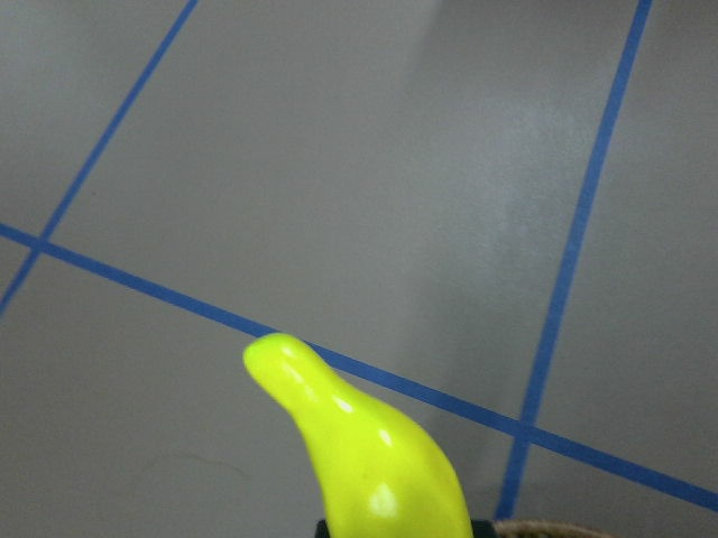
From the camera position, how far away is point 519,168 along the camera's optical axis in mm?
390

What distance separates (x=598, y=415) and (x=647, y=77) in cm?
26.4

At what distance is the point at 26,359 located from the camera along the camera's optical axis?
15.39 inches

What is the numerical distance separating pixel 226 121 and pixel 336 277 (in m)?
0.178

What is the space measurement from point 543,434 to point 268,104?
0.334 meters

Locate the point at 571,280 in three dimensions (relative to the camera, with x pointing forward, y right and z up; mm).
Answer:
(354, 145, -9)

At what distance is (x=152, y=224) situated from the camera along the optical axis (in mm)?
418

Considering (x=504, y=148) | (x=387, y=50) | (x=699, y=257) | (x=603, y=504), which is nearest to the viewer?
(x=603, y=504)

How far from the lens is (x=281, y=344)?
147mm

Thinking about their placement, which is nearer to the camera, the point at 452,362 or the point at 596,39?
the point at 452,362

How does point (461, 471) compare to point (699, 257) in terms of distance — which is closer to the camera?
point (461, 471)

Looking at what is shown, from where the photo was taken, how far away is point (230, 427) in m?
0.351

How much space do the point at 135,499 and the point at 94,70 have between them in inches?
15.20

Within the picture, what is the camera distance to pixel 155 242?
0.412 meters

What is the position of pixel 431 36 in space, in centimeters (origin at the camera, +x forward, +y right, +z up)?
(44.7, 6.2, 20.0)

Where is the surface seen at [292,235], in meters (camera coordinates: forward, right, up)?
(0.397, -0.052, 0.024)

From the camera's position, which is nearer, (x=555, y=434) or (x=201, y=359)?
(x=555, y=434)

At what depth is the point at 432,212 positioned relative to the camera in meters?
0.387

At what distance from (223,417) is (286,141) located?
0.730 feet

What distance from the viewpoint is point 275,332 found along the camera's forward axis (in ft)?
1.215

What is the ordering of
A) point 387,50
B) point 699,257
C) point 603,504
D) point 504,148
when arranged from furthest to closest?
point 387,50
point 504,148
point 699,257
point 603,504

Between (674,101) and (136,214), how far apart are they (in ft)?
1.414

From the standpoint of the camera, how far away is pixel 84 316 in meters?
0.397
